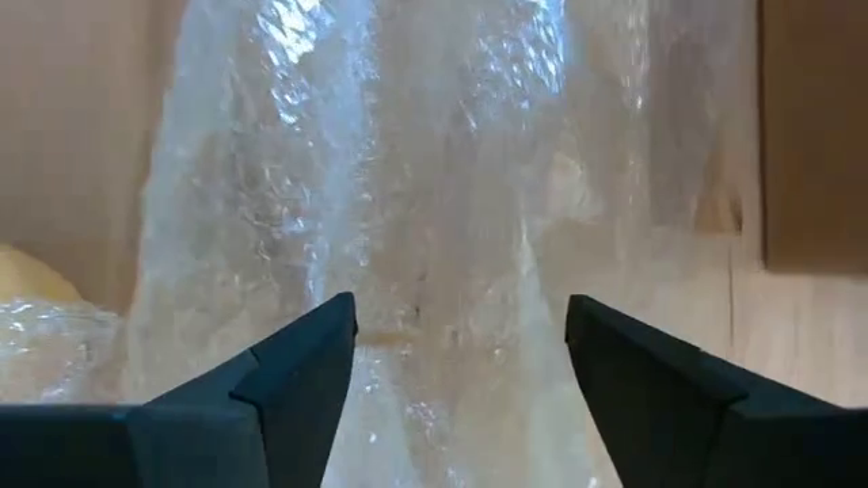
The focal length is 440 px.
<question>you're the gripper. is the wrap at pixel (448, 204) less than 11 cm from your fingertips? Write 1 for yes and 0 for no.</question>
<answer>1</answer>
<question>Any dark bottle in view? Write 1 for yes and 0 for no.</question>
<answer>0</answer>
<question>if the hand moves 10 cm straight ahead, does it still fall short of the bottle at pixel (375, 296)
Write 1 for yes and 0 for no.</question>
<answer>not in this picture</answer>
